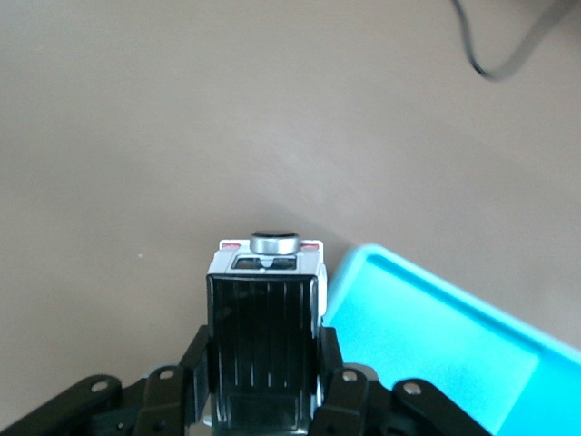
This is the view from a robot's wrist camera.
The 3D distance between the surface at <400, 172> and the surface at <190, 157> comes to 8 inches.
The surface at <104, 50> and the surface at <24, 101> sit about 4 inches from each other.
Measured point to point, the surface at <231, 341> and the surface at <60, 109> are 14 inches apart.
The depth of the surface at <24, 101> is 14 inches.
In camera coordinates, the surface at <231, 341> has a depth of 6 inches.
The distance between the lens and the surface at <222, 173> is 14 inches.
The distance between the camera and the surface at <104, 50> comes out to 14 inches.
